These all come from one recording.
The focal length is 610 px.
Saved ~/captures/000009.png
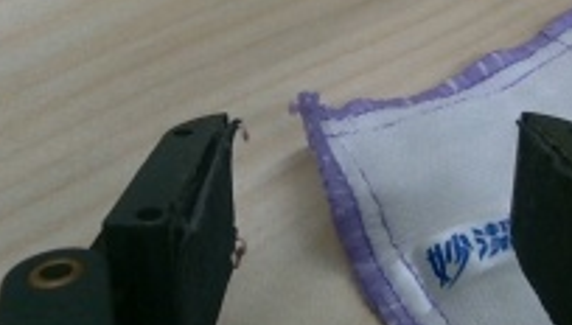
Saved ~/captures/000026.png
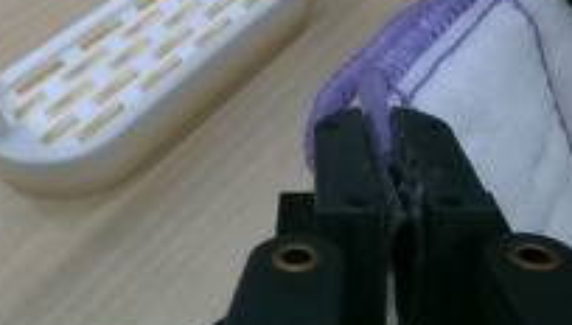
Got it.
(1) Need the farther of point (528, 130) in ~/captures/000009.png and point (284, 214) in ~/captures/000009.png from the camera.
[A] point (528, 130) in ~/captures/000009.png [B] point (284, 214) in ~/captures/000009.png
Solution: [B]
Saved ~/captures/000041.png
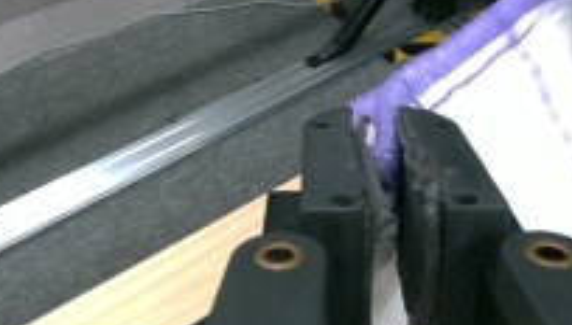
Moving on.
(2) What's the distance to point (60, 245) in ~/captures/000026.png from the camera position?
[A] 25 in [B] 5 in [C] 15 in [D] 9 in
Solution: [D]
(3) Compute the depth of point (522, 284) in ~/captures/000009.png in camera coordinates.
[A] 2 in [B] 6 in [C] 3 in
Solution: [B]
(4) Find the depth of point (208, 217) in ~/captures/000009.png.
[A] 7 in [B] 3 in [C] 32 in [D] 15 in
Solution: [B]
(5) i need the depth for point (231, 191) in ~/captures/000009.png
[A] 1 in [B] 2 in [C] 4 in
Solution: [C]
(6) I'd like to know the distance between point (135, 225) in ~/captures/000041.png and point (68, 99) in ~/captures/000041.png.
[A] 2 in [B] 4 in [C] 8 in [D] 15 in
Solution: [D]
